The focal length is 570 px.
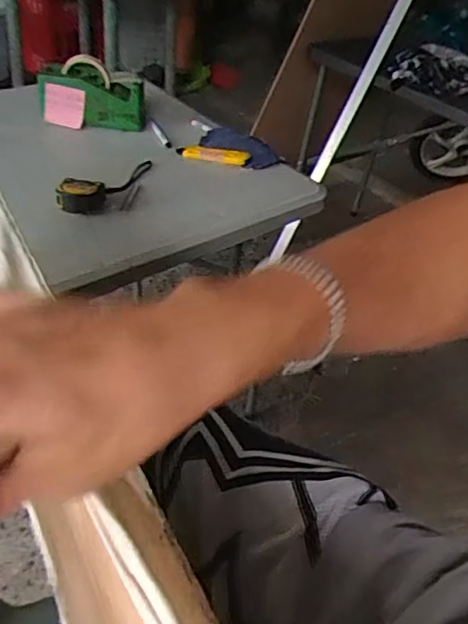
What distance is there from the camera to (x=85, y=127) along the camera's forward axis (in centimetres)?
118.5

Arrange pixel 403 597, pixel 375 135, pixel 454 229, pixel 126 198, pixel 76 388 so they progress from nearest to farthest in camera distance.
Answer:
pixel 76 388 < pixel 454 229 < pixel 403 597 < pixel 126 198 < pixel 375 135

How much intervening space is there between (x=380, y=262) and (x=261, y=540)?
0.230 m

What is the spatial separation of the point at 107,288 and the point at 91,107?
20.55 inches

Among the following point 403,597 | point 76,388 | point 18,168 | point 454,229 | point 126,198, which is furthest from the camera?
point 18,168

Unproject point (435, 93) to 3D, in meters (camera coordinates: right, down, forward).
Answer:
(0.587, -0.635, 1.657)

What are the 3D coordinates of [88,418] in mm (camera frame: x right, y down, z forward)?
(-50, 37, 195)

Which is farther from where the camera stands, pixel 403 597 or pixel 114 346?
pixel 403 597

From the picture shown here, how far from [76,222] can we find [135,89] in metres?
0.407

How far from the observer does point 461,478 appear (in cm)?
156.3

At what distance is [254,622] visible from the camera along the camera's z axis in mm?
385

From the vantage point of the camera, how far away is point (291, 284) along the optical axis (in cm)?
24.5

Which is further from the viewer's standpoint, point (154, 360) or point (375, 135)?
point (375, 135)

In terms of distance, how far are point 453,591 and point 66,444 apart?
0.267m

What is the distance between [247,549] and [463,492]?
1345 mm

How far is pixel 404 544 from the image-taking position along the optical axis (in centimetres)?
38.1

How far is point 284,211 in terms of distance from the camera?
1.014m

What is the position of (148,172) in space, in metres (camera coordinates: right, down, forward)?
(-0.154, -0.254, 1.034)

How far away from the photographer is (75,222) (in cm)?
92.2

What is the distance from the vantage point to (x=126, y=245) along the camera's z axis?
3.182 feet

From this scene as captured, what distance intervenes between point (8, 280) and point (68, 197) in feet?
1.759

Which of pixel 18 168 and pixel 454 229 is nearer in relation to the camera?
pixel 454 229

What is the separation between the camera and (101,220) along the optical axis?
93.1 cm
